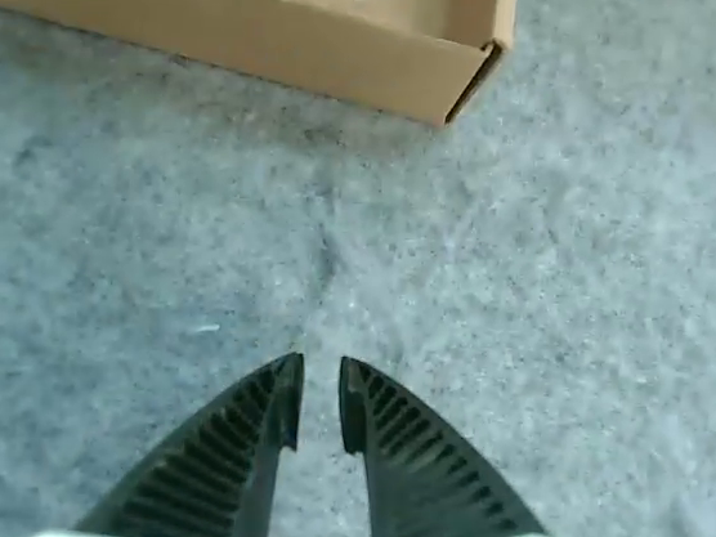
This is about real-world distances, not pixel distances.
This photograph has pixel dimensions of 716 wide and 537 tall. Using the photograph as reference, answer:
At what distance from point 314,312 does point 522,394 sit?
0.215 feet

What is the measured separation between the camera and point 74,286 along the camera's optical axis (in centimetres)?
15.2

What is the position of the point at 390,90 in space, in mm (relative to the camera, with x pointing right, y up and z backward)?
(10, 55, -180)

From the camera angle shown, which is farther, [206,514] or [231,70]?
[231,70]

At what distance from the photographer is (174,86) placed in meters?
0.18

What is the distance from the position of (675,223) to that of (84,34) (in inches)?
8.01

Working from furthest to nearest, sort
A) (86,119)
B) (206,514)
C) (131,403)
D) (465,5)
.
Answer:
(465,5)
(86,119)
(131,403)
(206,514)

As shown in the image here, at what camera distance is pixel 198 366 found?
15.3 cm

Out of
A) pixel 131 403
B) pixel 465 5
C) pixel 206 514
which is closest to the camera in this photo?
pixel 206 514

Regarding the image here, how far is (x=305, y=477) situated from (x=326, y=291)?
50 mm

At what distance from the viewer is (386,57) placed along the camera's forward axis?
0.544ft

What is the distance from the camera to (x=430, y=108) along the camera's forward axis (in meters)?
0.19

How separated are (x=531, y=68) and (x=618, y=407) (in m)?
0.12

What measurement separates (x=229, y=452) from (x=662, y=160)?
0.19 metres

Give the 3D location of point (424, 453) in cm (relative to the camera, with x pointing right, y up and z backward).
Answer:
(1.1, -3.1, -9.8)

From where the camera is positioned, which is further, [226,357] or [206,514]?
[226,357]

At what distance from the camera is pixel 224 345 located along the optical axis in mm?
156

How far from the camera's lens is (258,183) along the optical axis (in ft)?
0.57

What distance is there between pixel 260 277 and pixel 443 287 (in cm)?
5.5

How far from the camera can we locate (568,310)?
7.19 inches

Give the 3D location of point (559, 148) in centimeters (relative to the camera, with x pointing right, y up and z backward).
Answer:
(7.0, 4.2, -20.3)

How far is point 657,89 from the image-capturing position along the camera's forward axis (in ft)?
0.73

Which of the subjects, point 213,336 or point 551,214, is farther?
point 551,214
